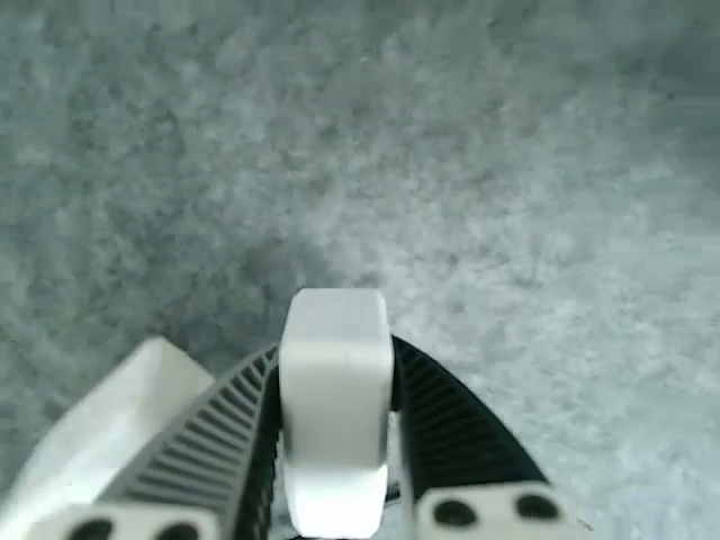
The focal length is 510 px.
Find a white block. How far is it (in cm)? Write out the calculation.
Location: (335, 331)
Edge pixels: (282, 413), (387, 413)
Size in pixels = 387 - 282 = 105 px
Actual size ≈ 2.2 cm
Distance = focal length · actual size / size in pixels = 510 · 2.2 / 105 = 10.7 cm
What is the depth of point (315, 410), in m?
0.11
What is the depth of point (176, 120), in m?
0.11
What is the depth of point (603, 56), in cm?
12.8
